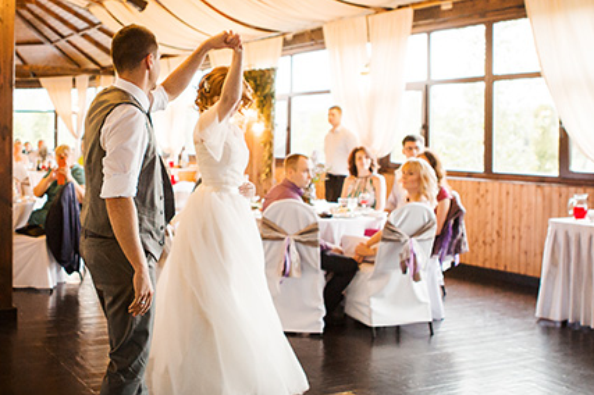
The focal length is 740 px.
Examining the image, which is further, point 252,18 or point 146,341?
point 252,18

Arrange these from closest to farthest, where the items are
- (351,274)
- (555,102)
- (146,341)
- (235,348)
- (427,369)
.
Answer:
(146,341) < (235,348) < (427,369) < (351,274) < (555,102)

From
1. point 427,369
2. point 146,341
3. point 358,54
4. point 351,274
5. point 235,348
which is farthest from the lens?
point 358,54

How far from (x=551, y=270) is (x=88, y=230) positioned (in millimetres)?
4778

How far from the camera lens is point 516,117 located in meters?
9.01

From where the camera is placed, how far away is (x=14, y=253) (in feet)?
22.7

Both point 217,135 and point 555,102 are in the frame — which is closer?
point 217,135

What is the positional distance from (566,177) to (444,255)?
2.50 metres

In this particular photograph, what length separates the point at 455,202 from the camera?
6.48m

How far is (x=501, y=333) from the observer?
609cm

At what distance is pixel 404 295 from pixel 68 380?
276 cm

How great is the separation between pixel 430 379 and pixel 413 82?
6283mm

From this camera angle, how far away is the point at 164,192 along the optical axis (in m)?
3.37

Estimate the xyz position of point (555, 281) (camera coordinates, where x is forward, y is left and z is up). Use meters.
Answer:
(6.55, -2.11, -0.68)

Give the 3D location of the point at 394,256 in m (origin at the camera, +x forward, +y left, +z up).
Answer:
(5.92, -0.73, -0.45)

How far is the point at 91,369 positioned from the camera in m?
4.56

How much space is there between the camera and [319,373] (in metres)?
4.77

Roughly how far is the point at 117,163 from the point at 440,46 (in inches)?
315

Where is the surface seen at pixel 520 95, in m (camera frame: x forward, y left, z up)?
(8.96, -2.58, 1.21)

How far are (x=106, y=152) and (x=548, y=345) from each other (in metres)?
4.16

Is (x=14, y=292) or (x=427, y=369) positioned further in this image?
(x=14, y=292)

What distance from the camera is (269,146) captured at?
1338 centimetres

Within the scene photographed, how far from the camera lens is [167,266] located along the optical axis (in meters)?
3.60
